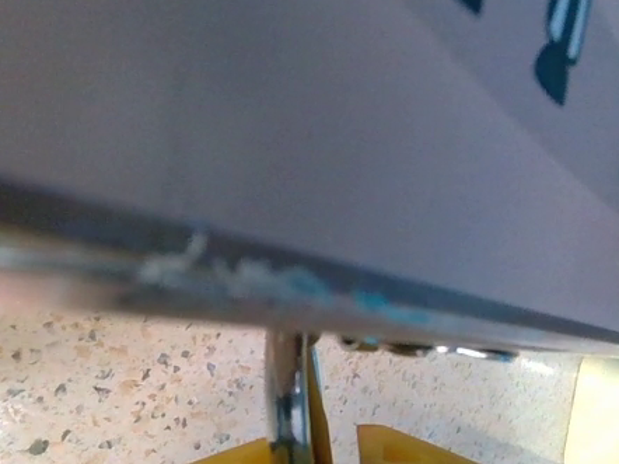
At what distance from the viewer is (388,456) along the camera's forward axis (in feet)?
0.249

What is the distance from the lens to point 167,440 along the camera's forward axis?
13.2 cm

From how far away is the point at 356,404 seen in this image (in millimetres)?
190

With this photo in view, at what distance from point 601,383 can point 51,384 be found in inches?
15.58

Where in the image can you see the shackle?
(290, 435)

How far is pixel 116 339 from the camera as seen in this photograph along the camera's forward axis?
4.59 inches

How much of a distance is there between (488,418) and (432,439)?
6.1 centimetres

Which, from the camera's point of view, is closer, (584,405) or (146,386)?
(146,386)

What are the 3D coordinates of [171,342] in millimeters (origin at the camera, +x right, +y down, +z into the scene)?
(-32, 26, 127)

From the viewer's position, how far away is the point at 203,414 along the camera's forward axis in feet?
0.455

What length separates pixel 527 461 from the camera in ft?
1.162

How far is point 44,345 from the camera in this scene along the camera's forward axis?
10.5 cm

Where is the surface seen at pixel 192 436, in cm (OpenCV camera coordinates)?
(-3.0, 5.2, 13.8)

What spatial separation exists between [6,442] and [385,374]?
130 millimetres

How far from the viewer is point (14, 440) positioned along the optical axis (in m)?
0.105

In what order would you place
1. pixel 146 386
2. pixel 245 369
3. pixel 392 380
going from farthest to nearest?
pixel 392 380, pixel 245 369, pixel 146 386

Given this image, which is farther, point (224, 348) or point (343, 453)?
point (343, 453)
